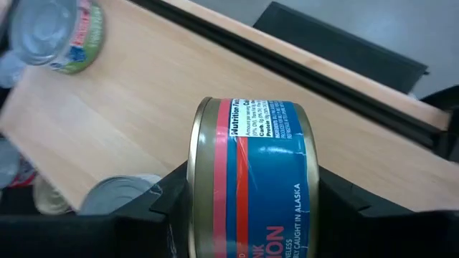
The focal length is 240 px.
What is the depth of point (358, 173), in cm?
15.5
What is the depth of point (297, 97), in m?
0.174
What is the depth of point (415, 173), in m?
0.148
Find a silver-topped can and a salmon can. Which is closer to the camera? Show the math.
Silver-topped can: at (56, 36), depth ≈ 21.6 cm
Salmon can: at (252, 175), depth ≈ 7.7 cm
Compare the depths: 7.7 < 21.6
Answer: salmon can
